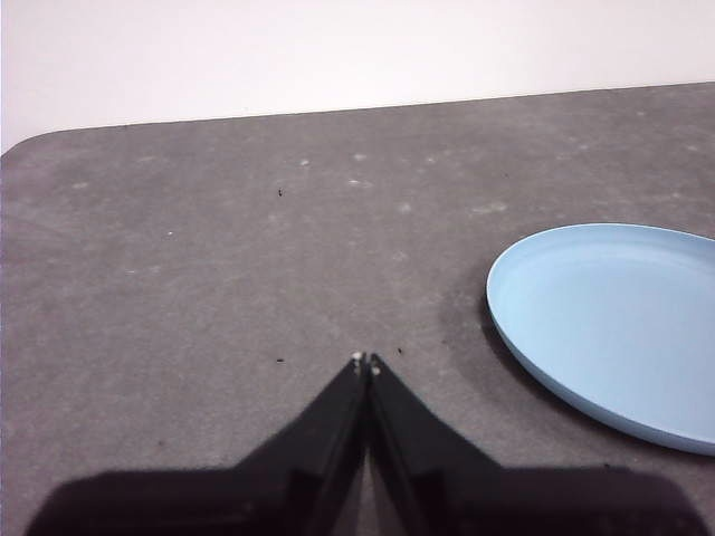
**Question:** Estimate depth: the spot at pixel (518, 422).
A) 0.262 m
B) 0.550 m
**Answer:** A

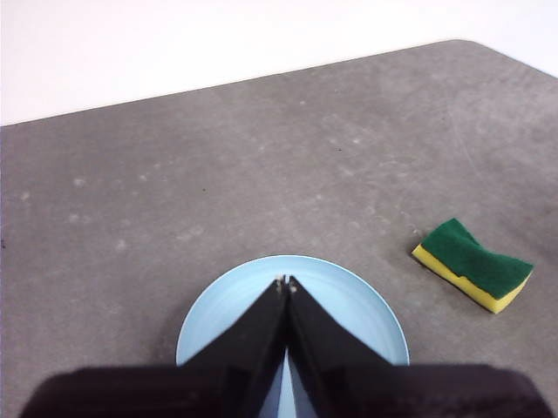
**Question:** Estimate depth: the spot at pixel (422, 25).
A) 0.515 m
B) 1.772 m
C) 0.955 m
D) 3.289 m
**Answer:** C

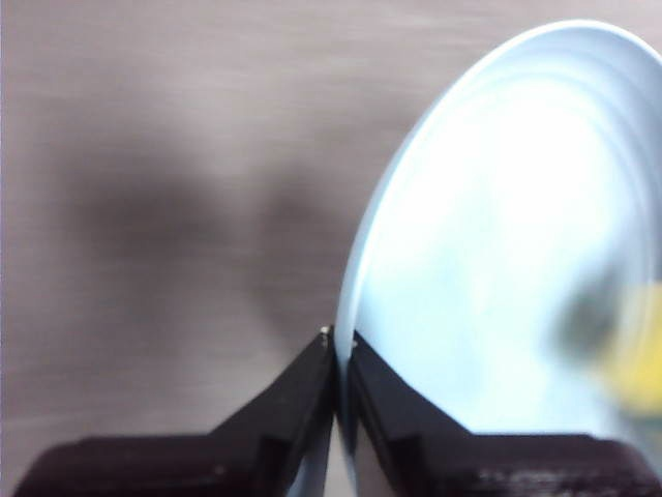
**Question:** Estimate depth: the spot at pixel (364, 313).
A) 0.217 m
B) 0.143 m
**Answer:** B

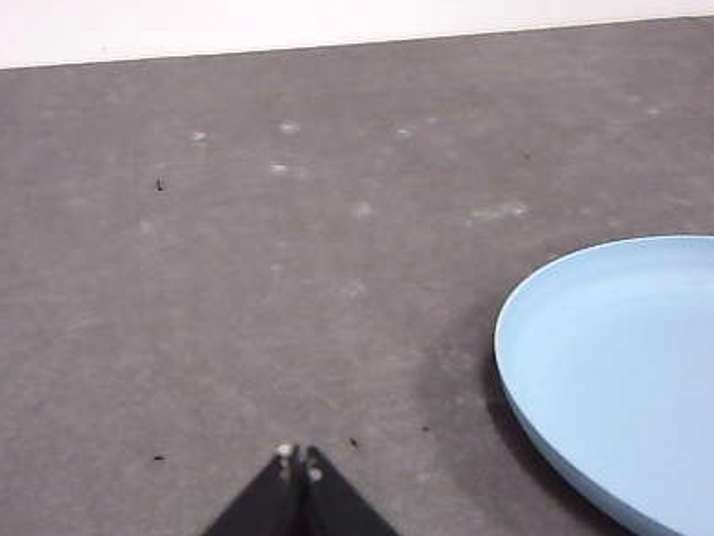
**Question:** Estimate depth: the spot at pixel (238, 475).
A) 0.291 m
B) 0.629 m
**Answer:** A

